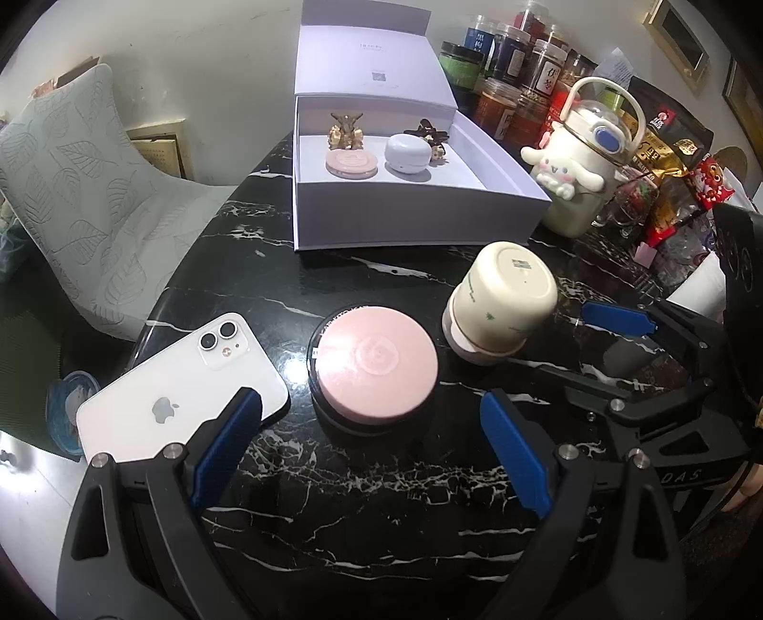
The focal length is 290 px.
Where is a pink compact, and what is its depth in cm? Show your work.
Location: (375, 358)
Edges: (371, 306), (376, 427)
Size in pixels = sqrt((376 - 371)^2 + (427 - 306)^2) = 121 px
True size: about 5.1 cm
Distance from the camera = focal length * true size / size in pixels = 290 * 5.1 / 121 = 12.2 cm
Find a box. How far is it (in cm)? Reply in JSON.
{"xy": [366, 56], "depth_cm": 31.4}
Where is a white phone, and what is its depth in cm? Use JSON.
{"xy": [157, 403], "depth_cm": 12.7}
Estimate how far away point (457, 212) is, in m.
0.214
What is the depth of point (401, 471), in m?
0.139
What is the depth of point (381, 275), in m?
0.214
